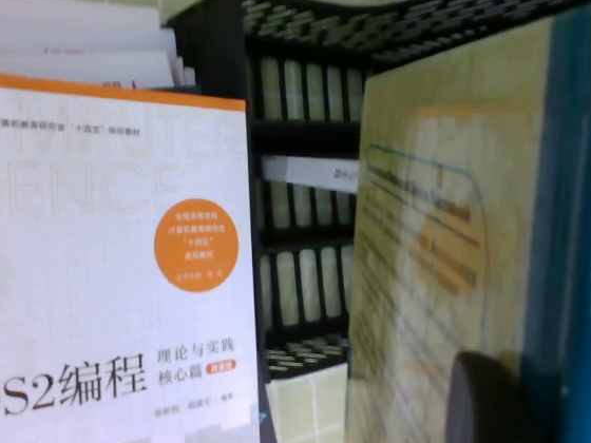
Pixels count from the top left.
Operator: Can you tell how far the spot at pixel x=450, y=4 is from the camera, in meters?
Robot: The camera is 0.466 m from the spot at pixel x=450, y=4.
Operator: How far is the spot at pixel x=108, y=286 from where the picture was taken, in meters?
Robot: It's roughly 0.318 m from the lens.
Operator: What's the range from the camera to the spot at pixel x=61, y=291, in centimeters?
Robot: Looks like 30.4 cm.
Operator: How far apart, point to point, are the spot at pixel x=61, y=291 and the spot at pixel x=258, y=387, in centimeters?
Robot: That's roughly 13.1 cm.
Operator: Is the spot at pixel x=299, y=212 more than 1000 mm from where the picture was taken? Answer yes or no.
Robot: No
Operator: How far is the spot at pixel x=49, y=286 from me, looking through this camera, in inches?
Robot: Its depth is about 11.8 in.
